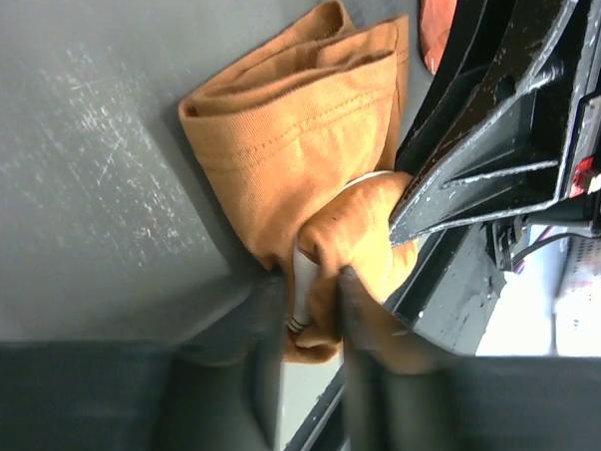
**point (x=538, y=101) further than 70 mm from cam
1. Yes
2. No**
1

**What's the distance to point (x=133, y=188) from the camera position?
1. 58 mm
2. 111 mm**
2

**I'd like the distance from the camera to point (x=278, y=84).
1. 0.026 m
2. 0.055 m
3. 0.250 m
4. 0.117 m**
4

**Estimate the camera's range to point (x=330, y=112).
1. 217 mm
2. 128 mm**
2

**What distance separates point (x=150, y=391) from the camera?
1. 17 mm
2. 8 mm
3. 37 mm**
3

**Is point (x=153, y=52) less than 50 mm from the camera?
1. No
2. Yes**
1

